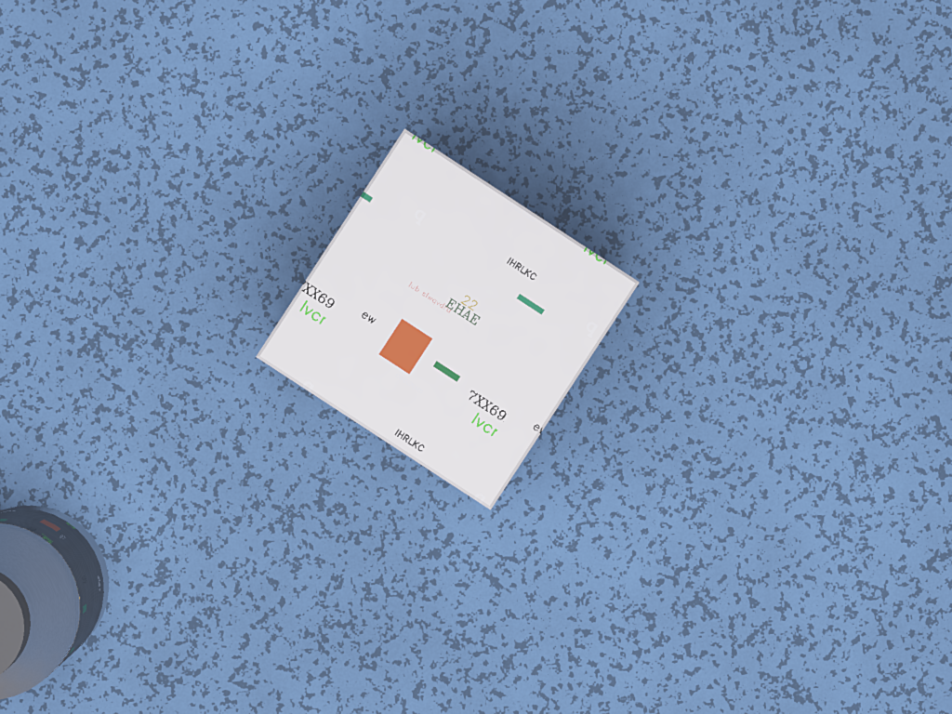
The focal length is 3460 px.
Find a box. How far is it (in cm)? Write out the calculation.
Position in the image: (447, 319)
Edges: (330, 242), (564, 395)
Apparent size = √((564 - 330)² + (395 - 242)²) = 280 px
Physical size ≈ 7.3 cm
Distance = focal length × physical size / apparent size = 3460 × 7.3 / 280 = 90.2 cm
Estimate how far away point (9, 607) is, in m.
0.893
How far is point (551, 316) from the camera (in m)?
0.897
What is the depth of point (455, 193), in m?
0.896
